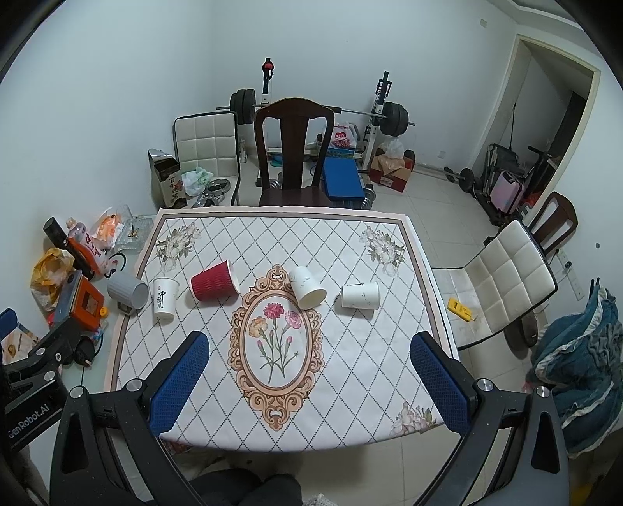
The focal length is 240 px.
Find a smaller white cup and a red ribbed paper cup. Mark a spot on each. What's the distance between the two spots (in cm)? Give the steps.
Smaller white cup: at (165, 287), depth ≈ 51.0 cm
Red ribbed paper cup: at (217, 281), depth ≈ 52.6 cm
Offset in the image plane ≈ 14.0 cm
Depth offset = 52.6 - 51.0 = 1.6 cm
Distance = sqrt(offset in the image plane^2 + depth offset^2) = sqrt(14.0^2 + 1.6^2) = 14.1 cm
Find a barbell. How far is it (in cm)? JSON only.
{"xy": [394, 116], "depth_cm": 166.9}
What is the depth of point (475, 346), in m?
1.267
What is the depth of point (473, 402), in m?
0.058
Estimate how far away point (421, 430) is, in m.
0.418
